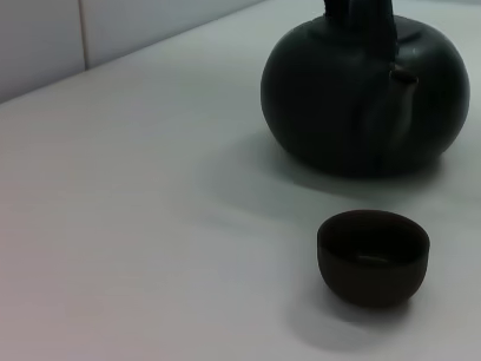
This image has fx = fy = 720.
[request] Does the teapot spout need to be pushed right or left to be horizontally centred in the photo?
A) right
B) left
[reply] B)
[request] Is a finger opening of 4.7 cm wide enough for the teapot spout?
A) No
B) Yes
[reply] B)
